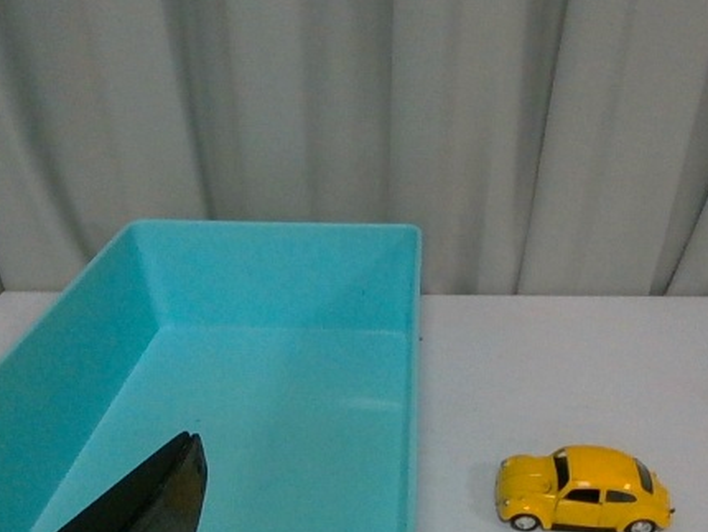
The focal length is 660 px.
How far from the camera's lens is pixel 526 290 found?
635mm

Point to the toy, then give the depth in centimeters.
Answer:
(583, 491), 36.9 centimeters

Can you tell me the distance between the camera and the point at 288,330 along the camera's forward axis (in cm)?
58.7

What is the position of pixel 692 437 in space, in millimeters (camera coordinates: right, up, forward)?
(248, -125, 457)

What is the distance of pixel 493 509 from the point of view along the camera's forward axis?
0.403 m

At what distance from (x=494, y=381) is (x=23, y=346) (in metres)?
0.336

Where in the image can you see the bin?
(203, 389)

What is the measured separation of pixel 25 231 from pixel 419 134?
37.3cm

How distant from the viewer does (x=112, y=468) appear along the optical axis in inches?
17.43

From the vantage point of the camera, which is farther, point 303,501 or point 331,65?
point 331,65

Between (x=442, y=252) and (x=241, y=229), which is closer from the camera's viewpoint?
(x=241, y=229)

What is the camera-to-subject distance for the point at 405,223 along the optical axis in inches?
23.51

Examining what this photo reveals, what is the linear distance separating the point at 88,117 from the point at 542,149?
1.251 ft

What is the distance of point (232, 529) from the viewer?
39.4cm

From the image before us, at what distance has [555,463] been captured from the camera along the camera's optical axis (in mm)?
391

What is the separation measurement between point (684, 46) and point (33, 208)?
0.561m

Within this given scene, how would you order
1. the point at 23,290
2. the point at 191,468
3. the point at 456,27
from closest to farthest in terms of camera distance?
1. the point at 191,468
2. the point at 456,27
3. the point at 23,290

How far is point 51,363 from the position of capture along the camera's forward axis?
1.404ft

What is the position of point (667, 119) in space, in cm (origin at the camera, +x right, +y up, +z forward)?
(25.4, 11.9, 52.0)
